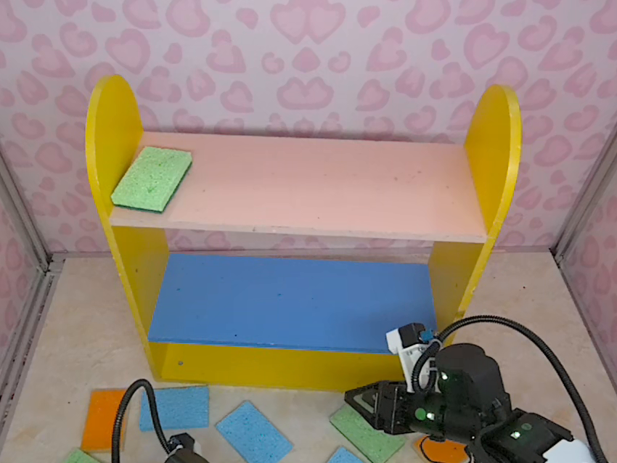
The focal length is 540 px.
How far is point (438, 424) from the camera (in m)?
0.689
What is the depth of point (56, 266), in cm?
124.2
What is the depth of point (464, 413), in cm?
65.6
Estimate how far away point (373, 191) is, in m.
0.742
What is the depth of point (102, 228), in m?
0.723
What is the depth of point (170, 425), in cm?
95.3
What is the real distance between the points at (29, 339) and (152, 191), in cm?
57.7
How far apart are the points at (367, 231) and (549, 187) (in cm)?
65.4
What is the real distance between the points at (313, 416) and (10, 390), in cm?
57.9
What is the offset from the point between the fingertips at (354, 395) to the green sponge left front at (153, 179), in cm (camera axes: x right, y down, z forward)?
-28.0, -30.3, -7.4
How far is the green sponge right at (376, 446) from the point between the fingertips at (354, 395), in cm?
16.5
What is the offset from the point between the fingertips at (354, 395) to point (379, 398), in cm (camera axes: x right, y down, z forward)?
2.1, -1.0, -8.1
